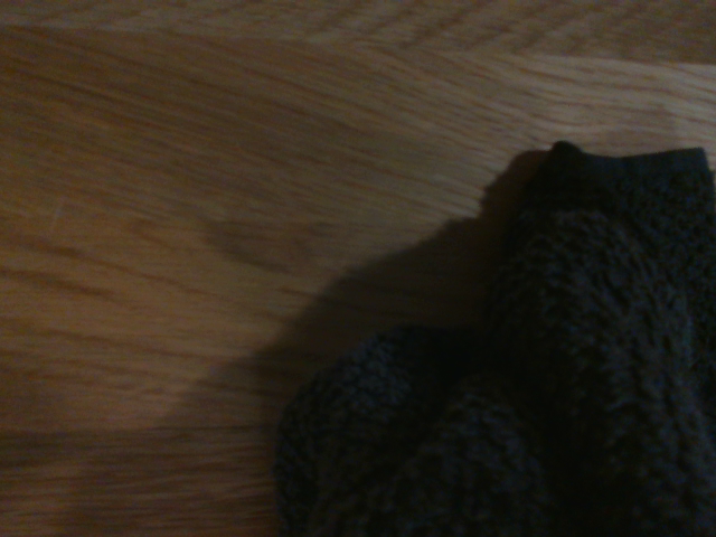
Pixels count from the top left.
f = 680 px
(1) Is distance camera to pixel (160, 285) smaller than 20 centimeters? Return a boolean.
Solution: True
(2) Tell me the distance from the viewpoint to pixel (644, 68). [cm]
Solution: 20 centimeters
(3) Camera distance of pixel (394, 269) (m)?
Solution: 0.18 meters
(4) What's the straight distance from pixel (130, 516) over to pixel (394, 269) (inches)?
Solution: 3 inches
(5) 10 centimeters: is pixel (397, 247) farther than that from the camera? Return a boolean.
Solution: True
